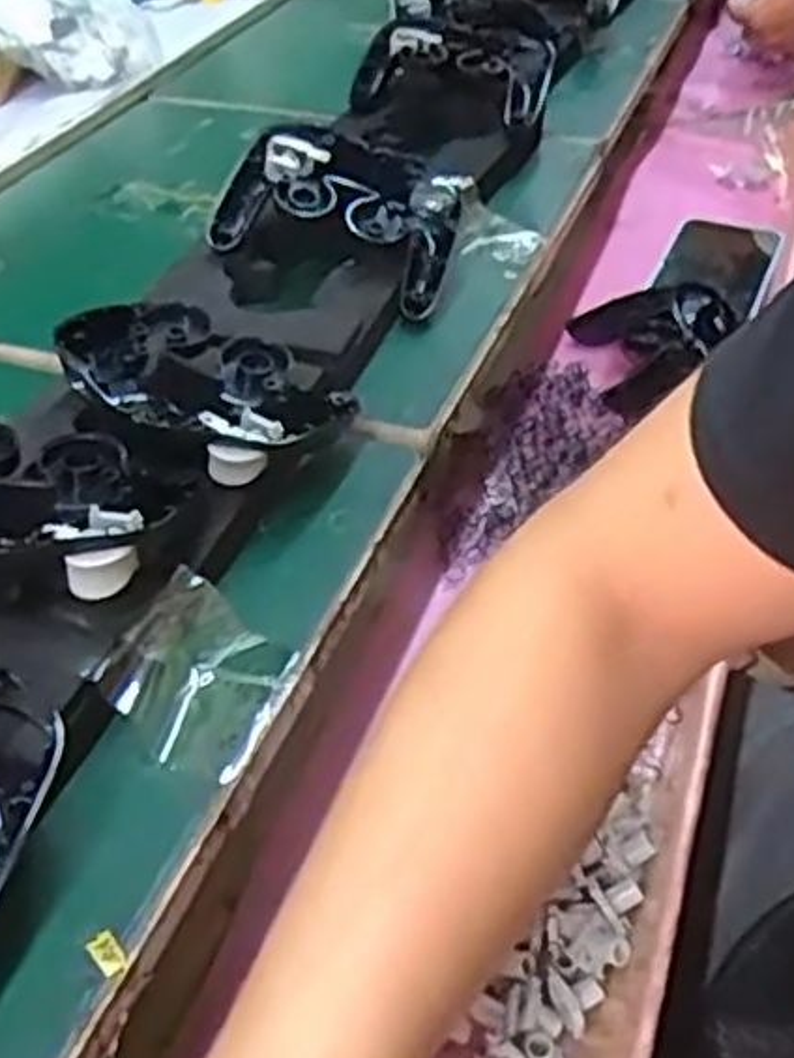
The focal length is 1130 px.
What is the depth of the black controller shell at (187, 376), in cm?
53.7
